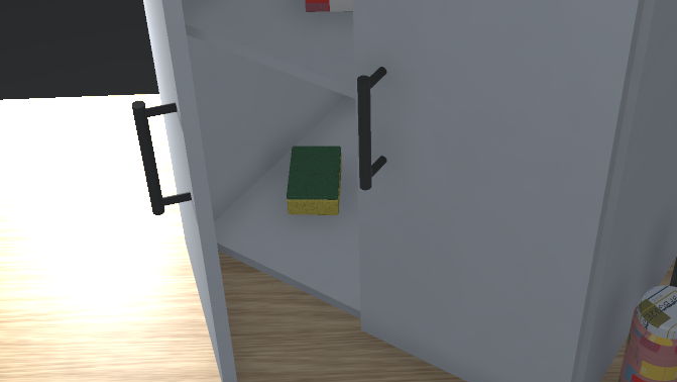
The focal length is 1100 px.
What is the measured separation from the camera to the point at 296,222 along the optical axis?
130.0 centimetres

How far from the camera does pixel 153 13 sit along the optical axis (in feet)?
3.10

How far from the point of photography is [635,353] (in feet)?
3.36

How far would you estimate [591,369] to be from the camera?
3.494ft

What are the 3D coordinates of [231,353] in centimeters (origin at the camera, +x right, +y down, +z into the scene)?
(-10.5, 15.9, 108.2)

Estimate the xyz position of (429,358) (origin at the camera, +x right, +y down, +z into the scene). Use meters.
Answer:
(0.094, 0.173, 1.146)

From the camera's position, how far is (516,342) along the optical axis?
3.442ft

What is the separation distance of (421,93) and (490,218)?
0.13 m

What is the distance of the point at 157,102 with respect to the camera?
150.1 cm

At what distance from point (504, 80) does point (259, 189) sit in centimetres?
53.7

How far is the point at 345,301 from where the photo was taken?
1.21 metres

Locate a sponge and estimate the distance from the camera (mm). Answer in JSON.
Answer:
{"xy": [314, 180], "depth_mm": 1307}

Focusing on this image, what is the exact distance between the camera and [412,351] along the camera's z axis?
115.6cm

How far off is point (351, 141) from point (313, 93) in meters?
0.08

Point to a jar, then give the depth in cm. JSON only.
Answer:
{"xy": [657, 357], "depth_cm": 100.6}

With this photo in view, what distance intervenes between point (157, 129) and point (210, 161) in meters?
0.23
